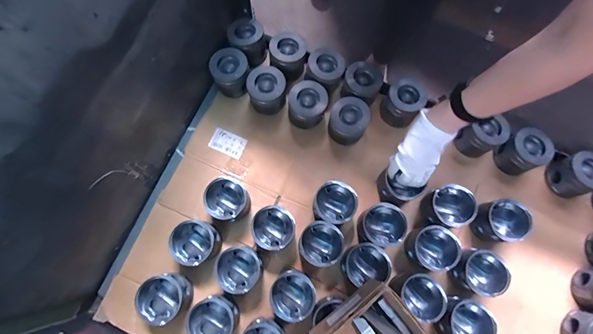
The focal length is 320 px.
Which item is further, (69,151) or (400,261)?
(400,261)

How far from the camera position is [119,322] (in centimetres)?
62.1

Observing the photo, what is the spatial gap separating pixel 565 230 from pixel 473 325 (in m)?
0.319

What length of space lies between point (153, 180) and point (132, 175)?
3.45 inches

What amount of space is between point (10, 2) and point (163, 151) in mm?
407

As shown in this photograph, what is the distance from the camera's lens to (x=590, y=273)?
2.084 ft

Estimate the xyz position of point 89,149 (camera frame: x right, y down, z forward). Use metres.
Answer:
(-0.316, -0.027, 0.483)

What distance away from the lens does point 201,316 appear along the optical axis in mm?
599

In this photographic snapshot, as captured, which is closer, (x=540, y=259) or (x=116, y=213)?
(x=116, y=213)

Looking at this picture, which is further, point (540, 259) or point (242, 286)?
point (540, 259)

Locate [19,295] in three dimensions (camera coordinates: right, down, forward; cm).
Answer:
(-40.5, 18.8, 46.3)

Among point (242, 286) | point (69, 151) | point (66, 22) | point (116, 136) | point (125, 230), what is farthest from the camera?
point (125, 230)

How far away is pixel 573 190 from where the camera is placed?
67.9cm

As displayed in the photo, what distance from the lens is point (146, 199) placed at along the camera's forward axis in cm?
68.7

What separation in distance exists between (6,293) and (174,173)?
342 mm

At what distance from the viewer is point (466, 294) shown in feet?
2.128

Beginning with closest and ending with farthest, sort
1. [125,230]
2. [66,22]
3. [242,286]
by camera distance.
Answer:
[66,22] < [242,286] < [125,230]

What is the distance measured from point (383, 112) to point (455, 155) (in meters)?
0.199

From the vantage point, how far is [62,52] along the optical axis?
14.69 inches

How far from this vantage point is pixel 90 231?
0.564 meters

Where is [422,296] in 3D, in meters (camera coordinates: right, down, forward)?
(0.244, 0.250, 0.612)

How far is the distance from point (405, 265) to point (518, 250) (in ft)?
0.945

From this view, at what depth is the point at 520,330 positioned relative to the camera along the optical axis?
64.9cm
